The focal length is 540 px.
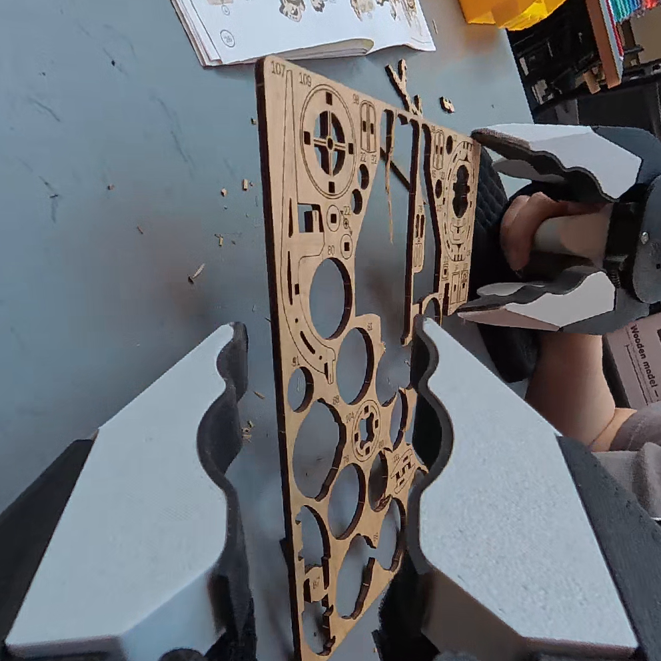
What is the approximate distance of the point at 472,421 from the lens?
0.10 m

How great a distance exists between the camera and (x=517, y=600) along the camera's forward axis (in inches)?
2.52

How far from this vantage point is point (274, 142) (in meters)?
0.13

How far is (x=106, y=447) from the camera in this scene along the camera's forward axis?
0.296 feet

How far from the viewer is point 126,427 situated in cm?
9.5

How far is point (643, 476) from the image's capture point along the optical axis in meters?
0.37

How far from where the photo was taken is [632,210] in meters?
0.30

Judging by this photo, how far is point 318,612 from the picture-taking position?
0.585ft

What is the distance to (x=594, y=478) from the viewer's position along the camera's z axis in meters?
0.08
